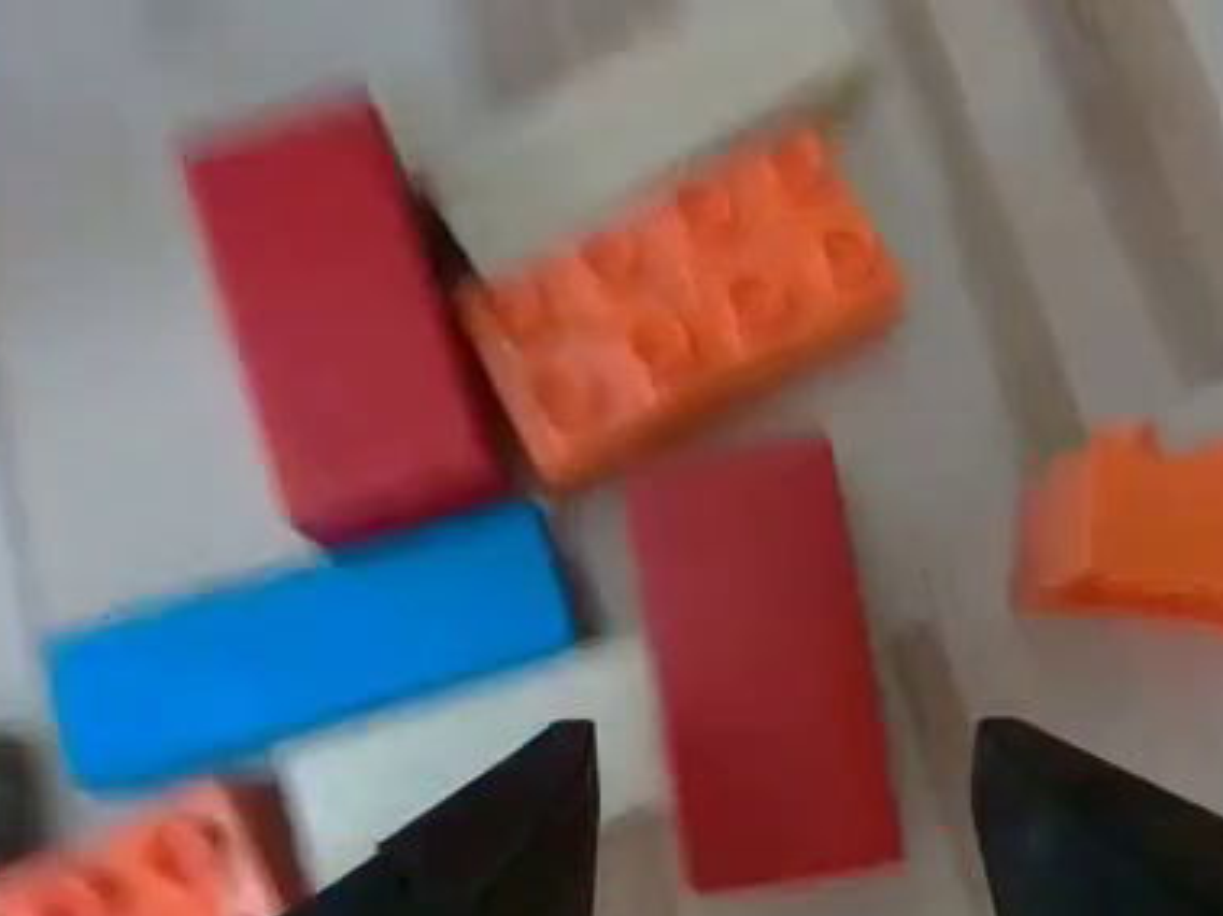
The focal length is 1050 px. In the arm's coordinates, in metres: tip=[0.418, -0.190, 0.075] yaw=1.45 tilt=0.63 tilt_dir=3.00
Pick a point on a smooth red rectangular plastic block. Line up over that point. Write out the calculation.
Smooth red rectangular plastic block: at (766, 682)
Where the gripper would land: (762, 797)
Offset right in the picture ≈ 0.000 m
Offset up in the picture ≈ 0.015 m
Picture right, in the arm's axes = (cos(yaw), sin(yaw)) = (cos(1.45), sin(1.45)) = (0.121, 0.993)
Picture up, in the arm's axes = (-sin(yaw), cos(yaw)) = (-0.993, 0.121)
Move = offset right · picture right + offset up · picture up = 0.000 · (0.121, 0.993) + 0.015 · (-0.993, 0.121) = (-0.015, 0.002) m
Target = tip + move = (0.418, -0.190) + (-0.015, 0.002) = (0.403, -0.188) m
Length of the move = √((-0.015)² + 0.002²) = 0.015 m
Lined up to begin with (within 0.02 m)? 0.015 < 0.02, so yes
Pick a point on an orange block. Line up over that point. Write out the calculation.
Orange block: at (659, 320)
Where the gripper would land: (762, 797)
Offset right in the picture ≈ -0.014 m
Offset up in the picture ≈ 0.071 m
Picture right, in the arm's axes = (cos(yaw), sin(yaw)) = (cos(1.45), sin(1.45)) = (0.121, 0.993)
Picture up, in the arm's axes = (-sin(yaw), cos(yaw)) = (-0.993, 0.121)
Move = offset right · picture right + offset up · picture up = -0.014 · (0.121, 0.993) + 0.071 · (-0.993, 0.121) = (-0.072, -0.005) m
Target = tip + move = (0.418, -0.190) + (-0.072, -0.005) = (0.346, -0.195) m
Length of the move = √((-0.072)² + (-0.005)²) = 0.072 m
Lined up to begin with (within 0.02 m)? 0.072 ≥ 0.02, so no
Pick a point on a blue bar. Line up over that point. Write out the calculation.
Blue bar: at (237, 666)
Where the gripper would land: (762, 797)
Offset right in the picture ≈ -0.077 m
Offset up in the picture ≈ 0.020 m
Picture right, in the arm's axes = (cos(yaw), sin(yaw)) = (cos(1.45), sin(1.45)) = (0.121, 0.993)
Picture up, in the arm's axes = (-sin(yaw), cos(yaw)) = (-0.993, 0.121)
Move = offset right · picture right + offset up · picture up = -0.077 · (0.121, 0.993) + 0.020 · (-0.993, 0.121) = (-0.029, -0.074) m
Target = tip + move = (0.418, -0.190) + (-0.029, -0.074) = (0.389, -0.264) m
Length of the move = √((-0.029)² + (-0.074)²) = 0.079 m
Lined up to begin with (within 0.02 m)? 0.079 ≥ 0.02, so no
